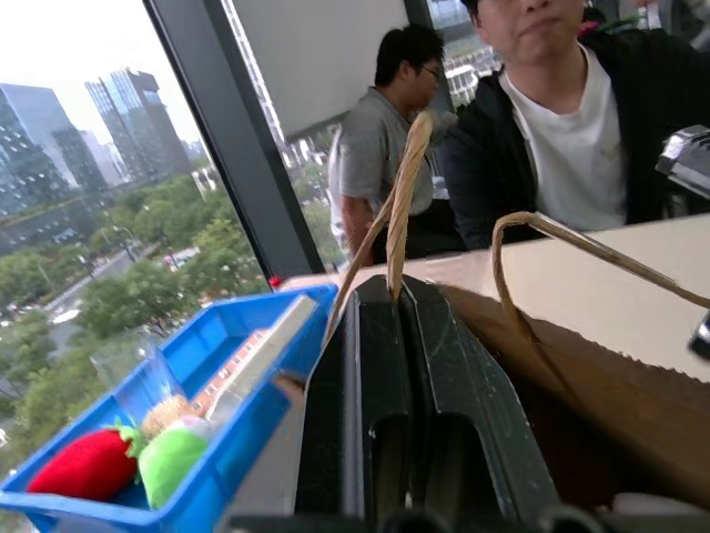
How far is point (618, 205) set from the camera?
0.810 m

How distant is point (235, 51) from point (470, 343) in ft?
4.220

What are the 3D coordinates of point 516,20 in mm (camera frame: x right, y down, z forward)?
(256, -396, 678)

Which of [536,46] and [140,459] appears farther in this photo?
[536,46]

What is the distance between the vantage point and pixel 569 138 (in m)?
0.788

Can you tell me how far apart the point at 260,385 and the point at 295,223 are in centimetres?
91.6

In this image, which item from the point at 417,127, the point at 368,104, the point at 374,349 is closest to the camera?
the point at 374,349

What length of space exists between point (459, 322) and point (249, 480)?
14.97 inches

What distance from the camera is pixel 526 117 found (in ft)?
2.619

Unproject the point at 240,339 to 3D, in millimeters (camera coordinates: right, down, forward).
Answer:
(-167, 100, 651)

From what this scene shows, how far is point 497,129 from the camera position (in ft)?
2.706

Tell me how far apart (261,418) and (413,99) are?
3.741ft

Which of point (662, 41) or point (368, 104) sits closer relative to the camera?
point (662, 41)

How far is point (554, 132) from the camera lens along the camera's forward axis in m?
0.792

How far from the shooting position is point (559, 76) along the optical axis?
74.8cm

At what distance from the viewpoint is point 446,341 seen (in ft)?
0.230

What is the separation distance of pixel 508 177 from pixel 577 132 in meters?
0.139

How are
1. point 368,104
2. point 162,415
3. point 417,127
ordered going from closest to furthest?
point 417,127 → point 162,415 → point 368,104

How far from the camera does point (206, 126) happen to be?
49.01 inches

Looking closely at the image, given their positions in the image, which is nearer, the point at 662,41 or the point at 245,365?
the point at 245,365

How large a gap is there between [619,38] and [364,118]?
0.657m

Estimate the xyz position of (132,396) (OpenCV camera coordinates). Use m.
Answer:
(-0.229, 0.130, 0.454)

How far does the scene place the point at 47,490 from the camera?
393 millimetres
